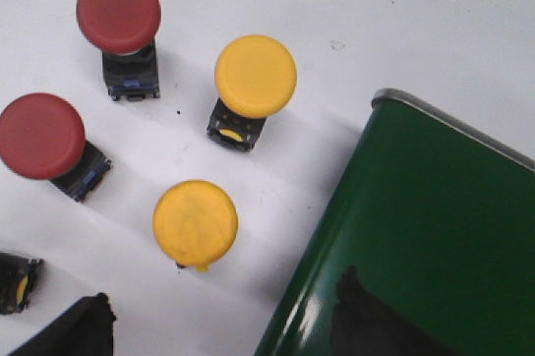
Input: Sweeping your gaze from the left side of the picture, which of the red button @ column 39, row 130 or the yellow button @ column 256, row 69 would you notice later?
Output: the yellow button
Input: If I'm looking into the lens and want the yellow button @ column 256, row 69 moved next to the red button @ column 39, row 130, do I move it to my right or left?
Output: right
